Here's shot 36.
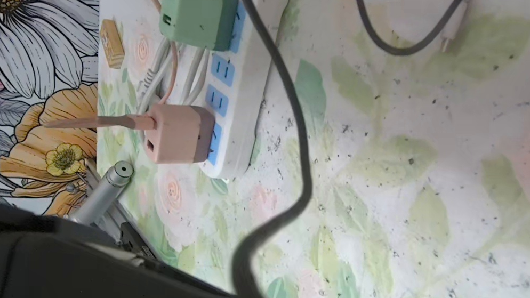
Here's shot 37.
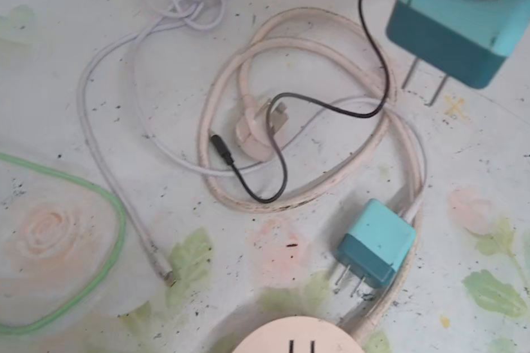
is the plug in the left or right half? right
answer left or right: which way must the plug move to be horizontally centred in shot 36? right
